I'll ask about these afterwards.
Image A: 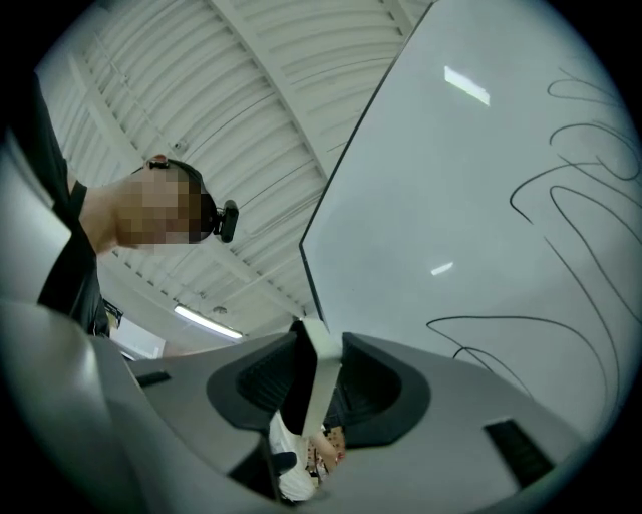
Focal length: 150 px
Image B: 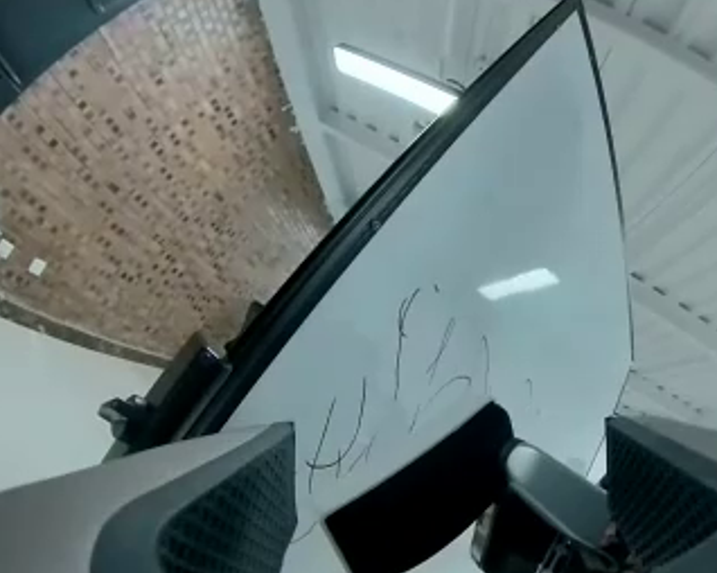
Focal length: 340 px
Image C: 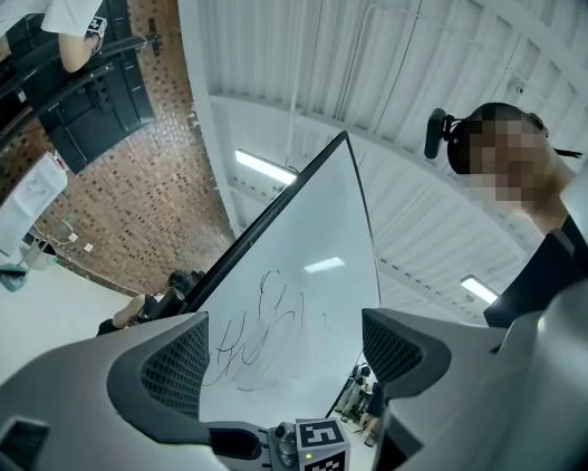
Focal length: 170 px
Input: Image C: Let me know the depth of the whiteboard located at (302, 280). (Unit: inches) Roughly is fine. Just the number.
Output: 14
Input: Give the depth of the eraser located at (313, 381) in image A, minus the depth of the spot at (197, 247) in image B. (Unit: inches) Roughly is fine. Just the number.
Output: -107
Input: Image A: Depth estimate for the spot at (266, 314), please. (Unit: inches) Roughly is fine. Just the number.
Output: 111
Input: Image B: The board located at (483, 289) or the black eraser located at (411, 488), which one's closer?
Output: black eraser
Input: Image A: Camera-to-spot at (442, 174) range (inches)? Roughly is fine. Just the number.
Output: 6
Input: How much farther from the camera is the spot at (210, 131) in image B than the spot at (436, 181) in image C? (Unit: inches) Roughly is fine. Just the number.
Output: 41
